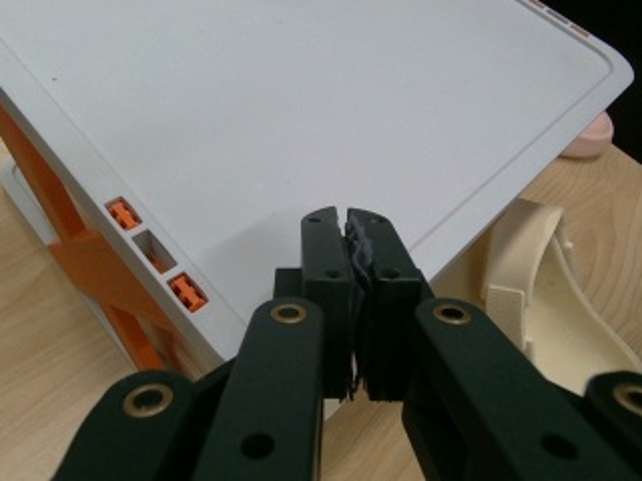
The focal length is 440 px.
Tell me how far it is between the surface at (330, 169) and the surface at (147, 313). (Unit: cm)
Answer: Approximately 7 cm.
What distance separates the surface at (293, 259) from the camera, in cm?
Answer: Close to 11 cm.
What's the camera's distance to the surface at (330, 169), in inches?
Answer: It's about 5 in away.
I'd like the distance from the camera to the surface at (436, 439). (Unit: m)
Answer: Depth: 0.07 m.
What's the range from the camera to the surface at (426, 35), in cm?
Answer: The depth is 19 cm.
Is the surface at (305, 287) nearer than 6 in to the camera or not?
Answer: Yes
